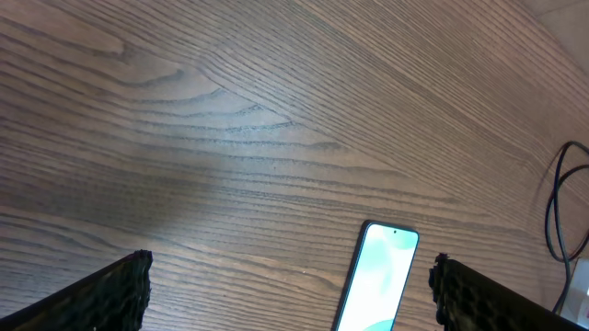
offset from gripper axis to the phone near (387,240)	right 9.6 cm and down 13.2 cm
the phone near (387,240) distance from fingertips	23.6 cm
